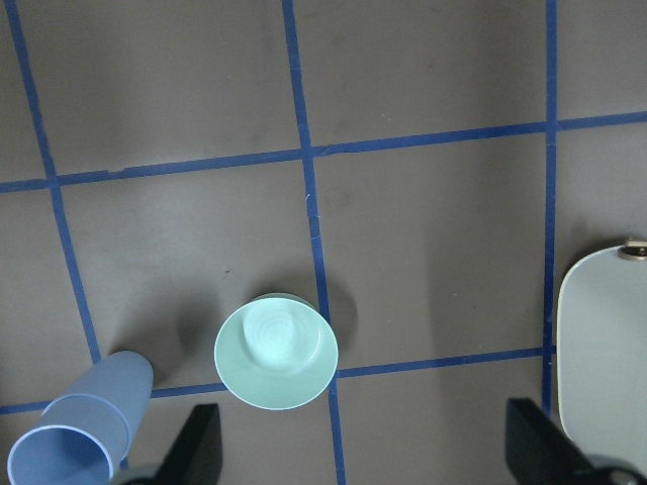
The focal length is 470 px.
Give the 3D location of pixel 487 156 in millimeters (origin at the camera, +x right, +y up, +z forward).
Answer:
(156, 83, 453)

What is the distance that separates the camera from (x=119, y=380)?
0.430 m

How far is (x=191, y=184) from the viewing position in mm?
452

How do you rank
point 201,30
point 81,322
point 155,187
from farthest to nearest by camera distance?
point 81,322
point 155,187
point 201,30

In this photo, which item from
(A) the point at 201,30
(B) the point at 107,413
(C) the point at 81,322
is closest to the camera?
(B) the point at 107,413

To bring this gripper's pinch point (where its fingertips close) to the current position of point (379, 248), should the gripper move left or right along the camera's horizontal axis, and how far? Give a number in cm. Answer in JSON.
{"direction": "right", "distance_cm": 4.3}

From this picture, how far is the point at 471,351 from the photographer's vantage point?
19.89 inches

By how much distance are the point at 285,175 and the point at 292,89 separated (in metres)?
0.079

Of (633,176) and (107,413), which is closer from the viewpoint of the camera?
(107,413)

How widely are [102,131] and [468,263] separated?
377 mm

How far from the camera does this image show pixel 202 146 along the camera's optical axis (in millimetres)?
443

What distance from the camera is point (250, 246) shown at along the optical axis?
468 millimetres

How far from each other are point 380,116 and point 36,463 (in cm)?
41.7

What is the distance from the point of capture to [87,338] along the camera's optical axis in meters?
0.488

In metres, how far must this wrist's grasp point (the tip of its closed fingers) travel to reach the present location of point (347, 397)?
0.371

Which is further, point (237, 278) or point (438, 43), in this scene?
point (237, 278)

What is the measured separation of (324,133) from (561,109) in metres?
0.226

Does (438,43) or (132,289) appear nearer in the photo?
(438,43)

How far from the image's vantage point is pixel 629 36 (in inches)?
16.95

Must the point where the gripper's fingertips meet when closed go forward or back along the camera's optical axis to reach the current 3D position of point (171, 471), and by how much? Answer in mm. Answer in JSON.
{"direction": "back", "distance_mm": 49}

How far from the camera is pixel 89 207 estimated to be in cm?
45.4

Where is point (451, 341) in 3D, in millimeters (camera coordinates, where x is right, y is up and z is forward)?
(134, -105, 501)

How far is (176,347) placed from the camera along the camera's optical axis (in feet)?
1.619

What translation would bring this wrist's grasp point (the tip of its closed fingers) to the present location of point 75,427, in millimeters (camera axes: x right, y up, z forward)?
(-201, -83, 195)

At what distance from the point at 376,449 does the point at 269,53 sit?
17.03 inches

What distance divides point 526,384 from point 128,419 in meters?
0.406

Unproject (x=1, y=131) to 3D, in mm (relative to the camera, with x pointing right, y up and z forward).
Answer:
(-301, 103, 434)
